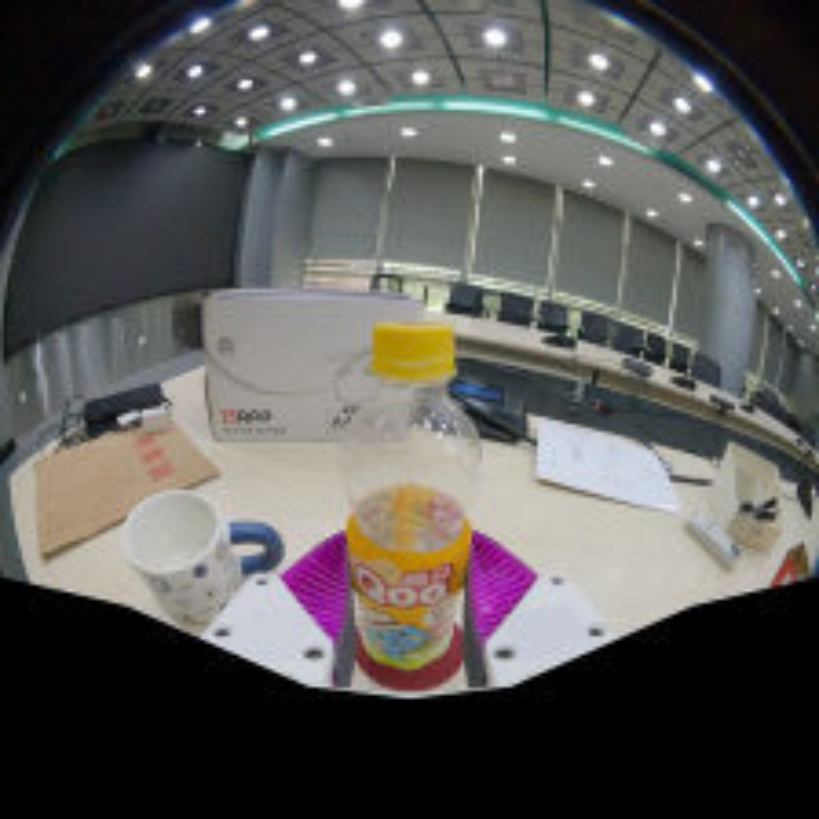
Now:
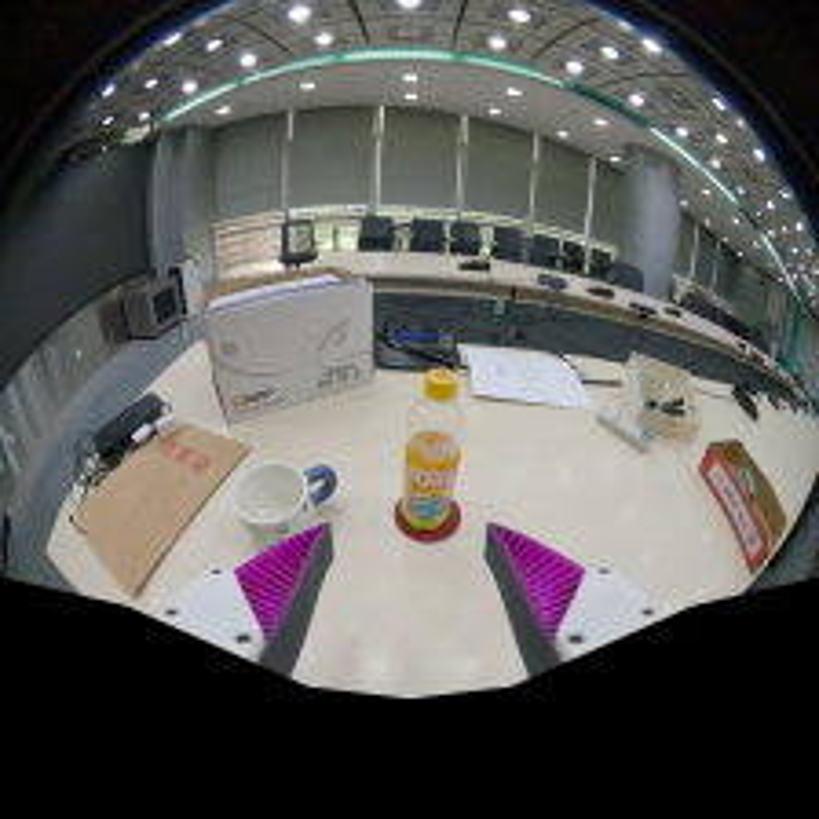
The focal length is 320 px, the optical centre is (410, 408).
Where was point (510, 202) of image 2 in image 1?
[599, 287]
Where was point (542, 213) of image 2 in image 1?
[629, 301]
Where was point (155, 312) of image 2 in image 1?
hidden
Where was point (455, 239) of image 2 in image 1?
[542, 319]
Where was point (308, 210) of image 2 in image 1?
[402, 265]
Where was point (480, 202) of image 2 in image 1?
[571, 284]
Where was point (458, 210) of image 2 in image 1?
[549, 289]
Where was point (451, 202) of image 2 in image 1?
[543, 281]
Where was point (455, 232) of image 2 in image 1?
[543, 311]
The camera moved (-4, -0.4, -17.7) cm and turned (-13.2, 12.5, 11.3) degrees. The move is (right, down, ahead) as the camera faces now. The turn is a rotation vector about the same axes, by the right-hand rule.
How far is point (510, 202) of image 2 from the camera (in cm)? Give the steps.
Same point in image 1: (599, 287)
Lens distortion: too large to triangulate
Depth by eye ≈ 445.8 cm
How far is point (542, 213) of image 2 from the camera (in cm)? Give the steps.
Same point in image 1: (629, 301)
Lens distortion: too large to triangulate
Depth by eye ≈ 459.9 cm
